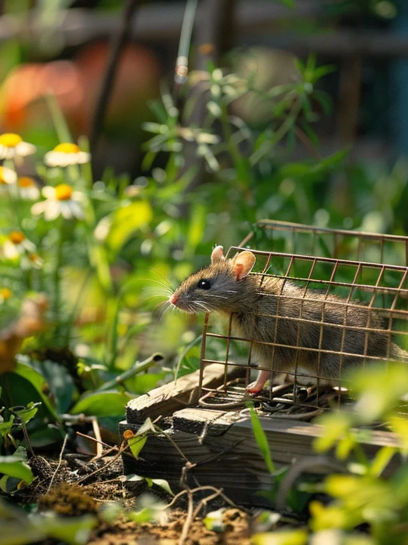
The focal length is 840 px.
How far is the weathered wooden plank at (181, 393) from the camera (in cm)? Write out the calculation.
Opposite edges: (125, 417), (225, 373)
Physical size ~ 31.0 cm
Size in the image = sqrt((225 - 125)**2 + (417 - 373)**2) = 109 px
Distance = focal length * physical size / size in the image = 840 * 31.0 / 109 = 238.9 cm
